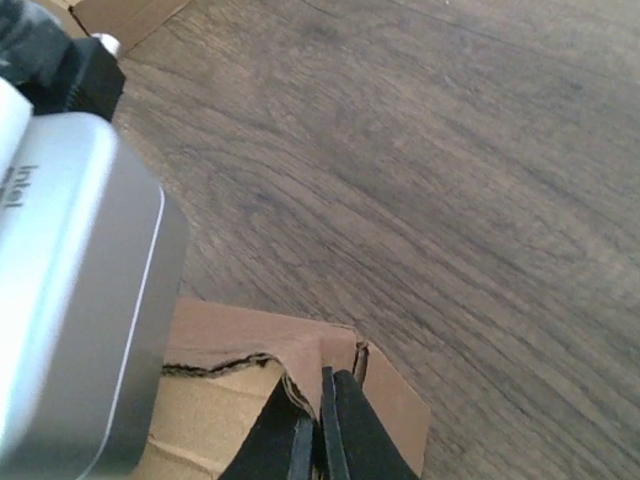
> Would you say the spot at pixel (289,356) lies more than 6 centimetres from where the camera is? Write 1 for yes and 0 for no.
1
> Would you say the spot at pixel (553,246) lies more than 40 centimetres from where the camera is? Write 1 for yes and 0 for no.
0
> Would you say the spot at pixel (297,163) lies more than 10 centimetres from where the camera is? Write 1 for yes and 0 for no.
1
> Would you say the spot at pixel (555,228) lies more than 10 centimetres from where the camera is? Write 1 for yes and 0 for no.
1
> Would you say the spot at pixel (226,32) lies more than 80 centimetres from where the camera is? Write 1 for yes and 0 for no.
0
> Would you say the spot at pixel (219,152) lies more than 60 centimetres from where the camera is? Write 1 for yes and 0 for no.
0
